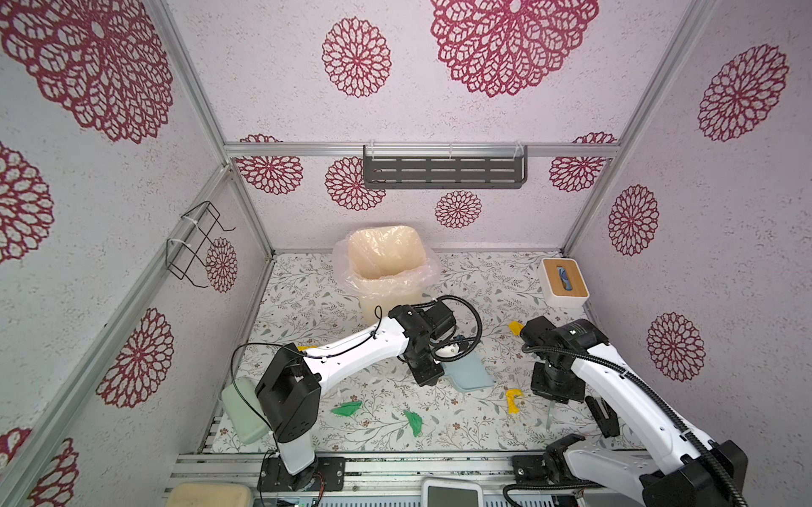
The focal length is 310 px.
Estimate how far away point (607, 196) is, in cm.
104.7
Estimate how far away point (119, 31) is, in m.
0.61
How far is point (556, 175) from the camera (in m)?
1.04
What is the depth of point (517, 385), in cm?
90.6
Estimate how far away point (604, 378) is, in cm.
48.6
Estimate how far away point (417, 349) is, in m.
0.61
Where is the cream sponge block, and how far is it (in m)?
(236, 494), 0.699 m
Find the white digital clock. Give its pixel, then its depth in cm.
(437, 492), 70.0 cm
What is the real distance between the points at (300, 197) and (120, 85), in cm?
51.8
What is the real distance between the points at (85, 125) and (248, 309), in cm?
68.5
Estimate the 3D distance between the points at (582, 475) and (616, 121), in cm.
92.4
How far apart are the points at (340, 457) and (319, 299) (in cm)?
51.0
